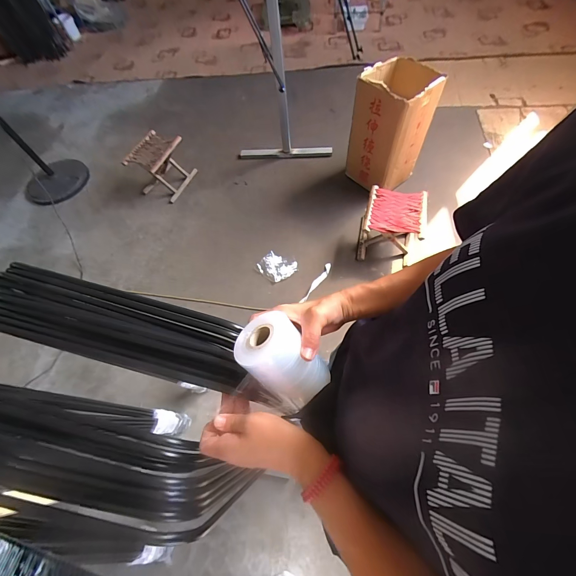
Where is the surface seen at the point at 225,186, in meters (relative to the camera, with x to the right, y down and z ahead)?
(-0.392, -0.643, 1.846)

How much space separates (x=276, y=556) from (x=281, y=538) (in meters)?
0.050

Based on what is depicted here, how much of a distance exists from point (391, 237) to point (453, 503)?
1.385 meters

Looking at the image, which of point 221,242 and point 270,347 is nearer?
point 270,347

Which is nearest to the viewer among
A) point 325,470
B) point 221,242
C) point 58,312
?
point 325,470

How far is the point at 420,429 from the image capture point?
194 millimetres

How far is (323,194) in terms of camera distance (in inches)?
69.93

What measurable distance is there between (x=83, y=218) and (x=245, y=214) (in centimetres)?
102.0

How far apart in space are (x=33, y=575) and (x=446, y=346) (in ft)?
1.476

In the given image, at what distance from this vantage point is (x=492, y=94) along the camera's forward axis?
2011mm

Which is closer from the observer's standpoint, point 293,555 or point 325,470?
point 325,470

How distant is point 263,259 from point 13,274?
1132 millimetres

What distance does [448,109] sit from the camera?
1927mm

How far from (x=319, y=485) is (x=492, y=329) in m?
0.201

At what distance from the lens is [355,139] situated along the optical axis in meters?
1.522

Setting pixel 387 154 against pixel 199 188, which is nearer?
pixel 387 154

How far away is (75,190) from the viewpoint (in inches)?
75.67

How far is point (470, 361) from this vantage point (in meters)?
0.170

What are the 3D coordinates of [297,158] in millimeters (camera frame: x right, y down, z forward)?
(63, -849, 1914)

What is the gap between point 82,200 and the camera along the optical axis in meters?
1.827

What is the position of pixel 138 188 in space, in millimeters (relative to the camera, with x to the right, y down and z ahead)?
(-966, -641, 1890)

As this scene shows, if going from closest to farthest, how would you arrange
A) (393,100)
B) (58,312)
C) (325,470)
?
1. (325,470)
2. (58,312)
3. (393,100)

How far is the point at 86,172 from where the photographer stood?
203.1cm
